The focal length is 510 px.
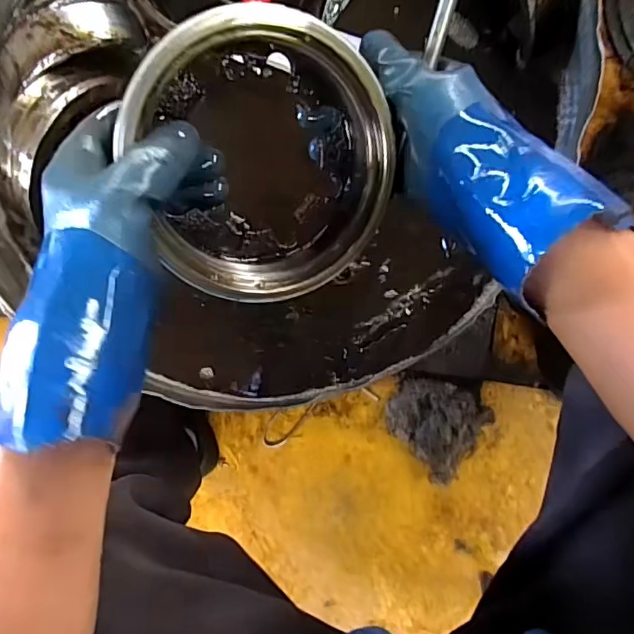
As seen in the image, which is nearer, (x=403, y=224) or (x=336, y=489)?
(x=403, y=224)

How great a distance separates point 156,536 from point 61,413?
230 mm

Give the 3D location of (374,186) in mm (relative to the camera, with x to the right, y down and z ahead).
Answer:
(38, -85, 341)

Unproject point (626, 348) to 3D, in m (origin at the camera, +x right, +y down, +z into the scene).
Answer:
(0.160, 0.017, 0.261)

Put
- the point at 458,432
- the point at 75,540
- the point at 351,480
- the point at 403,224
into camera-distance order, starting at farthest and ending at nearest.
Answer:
the point at 351,480
the point at 458,432
the point at 403,224
the point at 75,540

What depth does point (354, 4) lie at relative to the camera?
0.493m

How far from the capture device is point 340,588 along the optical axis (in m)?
0.815

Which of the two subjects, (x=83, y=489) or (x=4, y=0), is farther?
(x=4, y=0)

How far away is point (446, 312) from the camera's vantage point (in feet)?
1.541

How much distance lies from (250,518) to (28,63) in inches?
26.80

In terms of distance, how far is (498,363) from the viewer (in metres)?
0.802

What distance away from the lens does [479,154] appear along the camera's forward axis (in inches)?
11.03

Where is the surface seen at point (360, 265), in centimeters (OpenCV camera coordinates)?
(4.1, -4.7, 48.5)

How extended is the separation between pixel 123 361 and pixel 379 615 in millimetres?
724

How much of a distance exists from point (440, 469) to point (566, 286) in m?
0.525

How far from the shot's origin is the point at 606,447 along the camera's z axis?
0.363 m

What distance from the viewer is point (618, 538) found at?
1.147ft

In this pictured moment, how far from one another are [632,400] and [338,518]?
0.635m

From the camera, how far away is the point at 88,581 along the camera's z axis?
0.998 ft

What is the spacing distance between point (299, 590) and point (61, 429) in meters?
0.710

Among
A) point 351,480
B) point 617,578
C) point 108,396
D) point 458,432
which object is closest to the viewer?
point 108,396

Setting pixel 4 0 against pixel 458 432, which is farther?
pixel 458 432

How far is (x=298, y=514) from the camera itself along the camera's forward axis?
2.713ft
